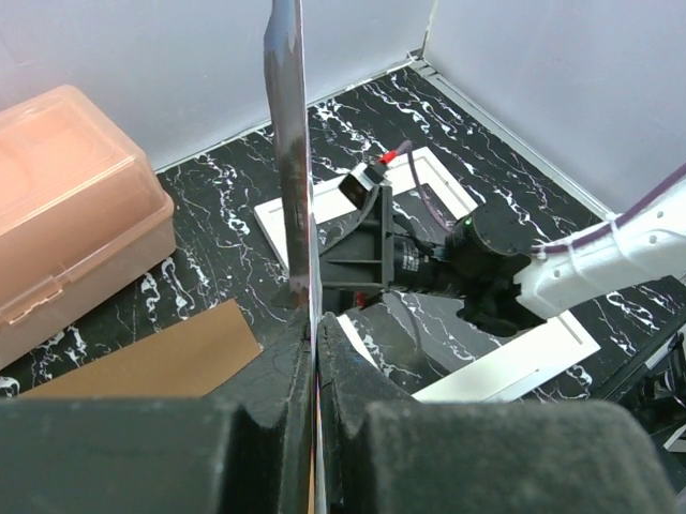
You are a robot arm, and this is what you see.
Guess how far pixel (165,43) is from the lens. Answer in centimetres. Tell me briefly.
Roughly 67.9 centimeters from the viewpoint.
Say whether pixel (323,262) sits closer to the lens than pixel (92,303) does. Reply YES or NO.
YES
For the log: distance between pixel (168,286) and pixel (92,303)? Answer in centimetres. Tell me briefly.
About 10.6 centimeters, straight-line.
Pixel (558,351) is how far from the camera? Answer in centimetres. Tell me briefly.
Maybe 66.9 centimeters.
